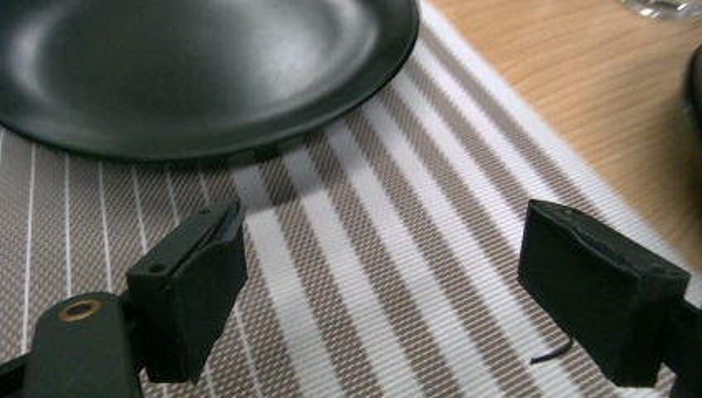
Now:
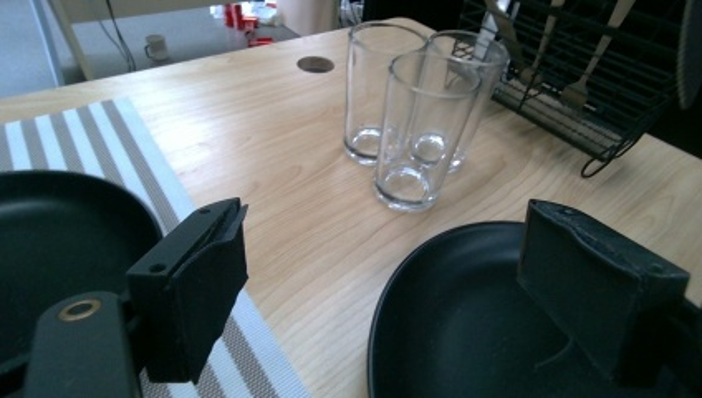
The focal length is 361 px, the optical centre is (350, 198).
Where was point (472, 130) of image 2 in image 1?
out of view
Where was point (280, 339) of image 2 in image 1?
[532, 105]
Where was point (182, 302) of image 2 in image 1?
on the gripper
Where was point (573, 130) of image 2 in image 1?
out of view
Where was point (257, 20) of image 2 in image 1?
out of view
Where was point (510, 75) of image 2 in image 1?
out of view
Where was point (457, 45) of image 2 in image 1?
out of view
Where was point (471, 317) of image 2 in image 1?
out of view
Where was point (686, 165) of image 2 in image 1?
out of view
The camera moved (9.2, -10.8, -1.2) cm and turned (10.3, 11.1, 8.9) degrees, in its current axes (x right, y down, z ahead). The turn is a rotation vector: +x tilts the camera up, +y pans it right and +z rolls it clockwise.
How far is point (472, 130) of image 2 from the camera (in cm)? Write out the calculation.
Same point in image 1: out of view, so can't triangulate
Estimated depth ≈ 30.9 cm
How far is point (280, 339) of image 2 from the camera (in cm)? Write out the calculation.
Same point in image 1: (532, 105)
Lens distortion: small
Without the rotation = (532, 105) rotated by (-10.3, -11.1, -8.9) degrees = (437, 157)
Disparity in y = 157 - 339 = -182 px
Pixels from centre = 157 - 198 = -41 px
Depth = (focal length · move down - pixels from centre · move ahead) / disparity = (361 · (-10.8) - (-41) · (-1.2)) / (-182) = (-3898.8 - 49.2) / (-182) = -3948 / (-182) = 21.7 cm
